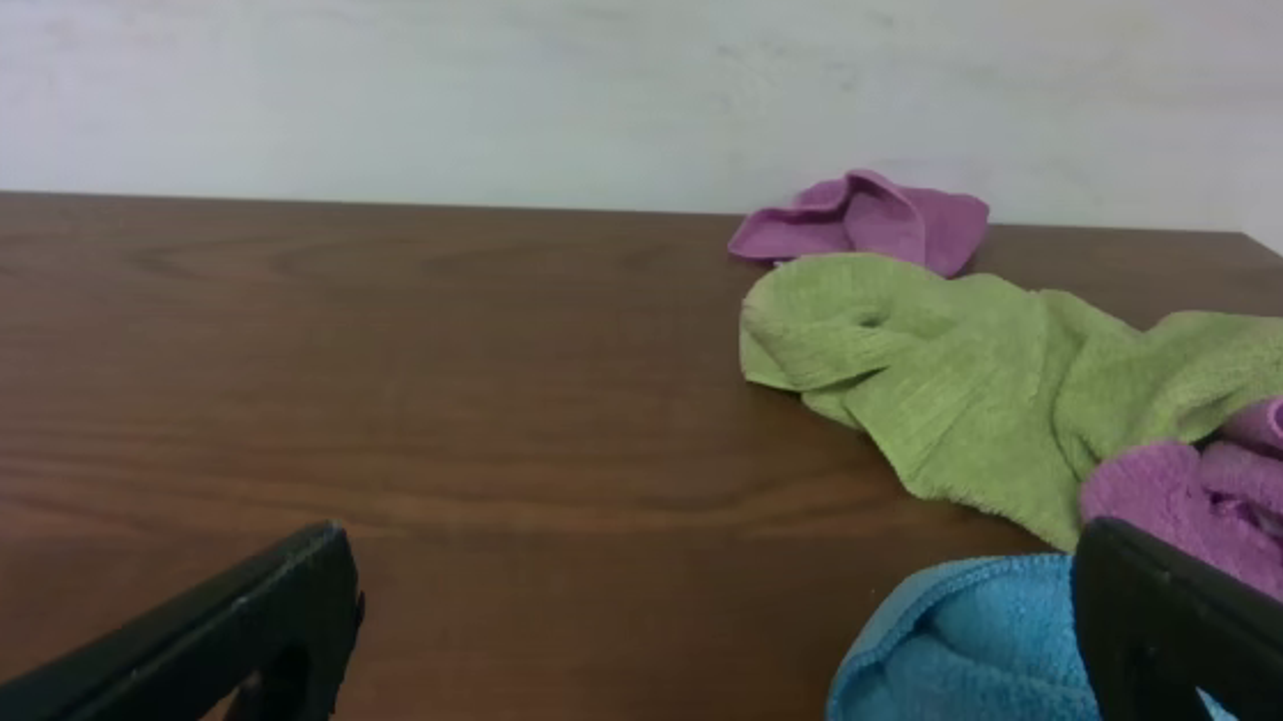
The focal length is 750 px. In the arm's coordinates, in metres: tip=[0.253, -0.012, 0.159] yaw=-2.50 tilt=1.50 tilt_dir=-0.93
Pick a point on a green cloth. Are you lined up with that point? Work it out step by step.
Green cloth: at (1001, 386)
Going straight down, the gripper lands: below the image
Gap right in the image: about 0.148 m
Gap up in the image: about 0.234 m
Image right, in the arm's axes = (cos(yaw), sin(yaw)) = (cos(-2.50), sin(-2.50)) = (-0.801, -0.598)
Image up, in the arm's axes = (-sin(yaw), cos(yaw)) = (0.598, -0.801)
Move = gap right * image right + gap up * image up = 0.148 * (-0.801, -0.598) + 0.234 * (0.598, -0.801) = (0.021, -0.276) m
Target = tip + move = (0.253, -0.012) + (0.021, -0.276) = (0.274, -0.288) m
Distance to move = sqrt(0.021^2 + (-0.276)^2) = 0.277 m
Lined up (within 0.02 m)? 0.277 >= 0.02, so no
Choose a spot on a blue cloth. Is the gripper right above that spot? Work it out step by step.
Blue cloth: at (962, 653)
Going straight down, the gripper lands: below the image
Gap right in the image: about 0.081 m
Gap up in the image: about 0.077 m
Image right, in the arm's axes = (cos(yaw), sin(yaw)) = (cos(-2.50), sin(-2.50)) = (-0.801, -0.598)
Image up, in the arm's axes = (-sin(yaw), cos(yaw)) = (0.598, -0.801)
Move = gap right * image right + gap up * image up = 0.081 * (-0.801, -0.598) + 0.077 * (0.598, -0.801) = (-0.019, -0.110) m
Target = tip + move = (0.253, -0.012) + (-0.019, -0.110) = (0.234, -0.122) m
Distance to move = sqrt((-0.019)^2 + (-0.110)^2) = 0.112 m
Lined up (within 0.02 m)? 0.112 >= 0.02, so no
